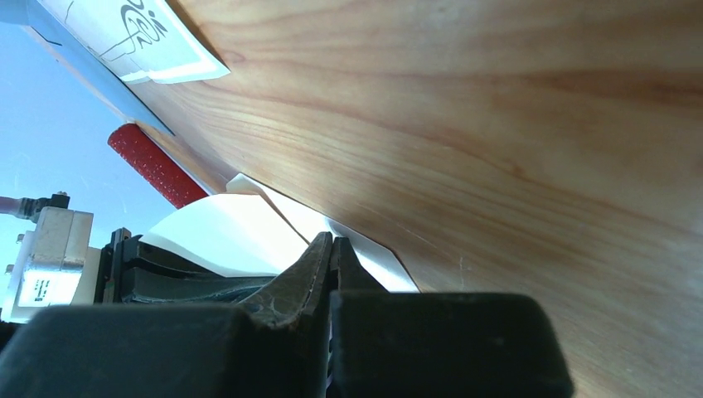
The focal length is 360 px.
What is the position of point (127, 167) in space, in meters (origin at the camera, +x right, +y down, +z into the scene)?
(-0.408, -0.054, 0.653)

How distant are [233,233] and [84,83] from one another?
1.581 feet

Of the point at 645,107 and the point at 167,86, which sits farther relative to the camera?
the point at 167,86

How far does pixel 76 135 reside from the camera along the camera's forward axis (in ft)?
1.92

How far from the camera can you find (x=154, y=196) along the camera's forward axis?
2.311ft

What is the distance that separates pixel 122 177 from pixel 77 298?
0.53m

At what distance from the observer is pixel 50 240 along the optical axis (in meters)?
0.18

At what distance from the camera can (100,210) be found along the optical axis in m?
0.65

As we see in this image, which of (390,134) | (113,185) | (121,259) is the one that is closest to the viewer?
(390,134)

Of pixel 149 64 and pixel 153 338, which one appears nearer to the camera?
pixel 153 338

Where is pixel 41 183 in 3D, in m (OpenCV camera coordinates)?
(-0.503, -0.022, 0.578)

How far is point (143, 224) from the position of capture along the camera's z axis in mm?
710

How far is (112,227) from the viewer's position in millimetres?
674

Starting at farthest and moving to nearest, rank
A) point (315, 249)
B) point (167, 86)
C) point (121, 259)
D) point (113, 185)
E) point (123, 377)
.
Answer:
point (113, 185) > point (121, 259) > point (167, 86) > point (315, 249) > point (123, 377)

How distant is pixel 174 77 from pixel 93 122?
0.60 metres

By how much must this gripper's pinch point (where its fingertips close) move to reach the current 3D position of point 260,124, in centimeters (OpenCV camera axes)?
(-2.1, -4.0, -4.1)

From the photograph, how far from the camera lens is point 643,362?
6.5 cm

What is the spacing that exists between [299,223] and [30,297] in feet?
0.47

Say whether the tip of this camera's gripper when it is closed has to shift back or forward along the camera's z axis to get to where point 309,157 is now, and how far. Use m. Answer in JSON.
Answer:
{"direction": "back", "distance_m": 0.049}

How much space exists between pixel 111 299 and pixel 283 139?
18.9 cm

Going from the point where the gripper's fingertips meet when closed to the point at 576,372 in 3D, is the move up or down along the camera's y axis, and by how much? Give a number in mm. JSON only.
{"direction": "down", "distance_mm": 28}

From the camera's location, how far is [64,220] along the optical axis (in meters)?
0.19

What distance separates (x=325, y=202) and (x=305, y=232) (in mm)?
76

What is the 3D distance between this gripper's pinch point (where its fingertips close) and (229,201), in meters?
0.09

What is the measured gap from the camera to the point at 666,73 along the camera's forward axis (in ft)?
0.09

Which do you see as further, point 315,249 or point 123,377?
point 315,249

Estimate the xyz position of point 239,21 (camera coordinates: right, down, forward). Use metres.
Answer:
(-0.021, -0.034, 0.068)
